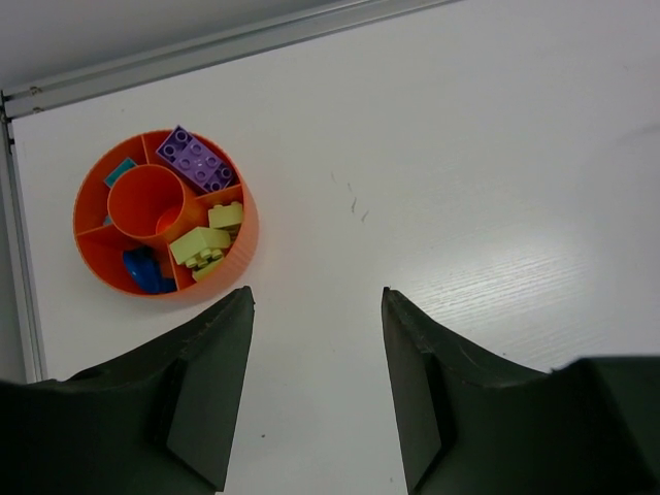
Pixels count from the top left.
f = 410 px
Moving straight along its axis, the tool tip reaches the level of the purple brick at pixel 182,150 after 208 millimeters.
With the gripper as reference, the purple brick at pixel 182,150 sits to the left.
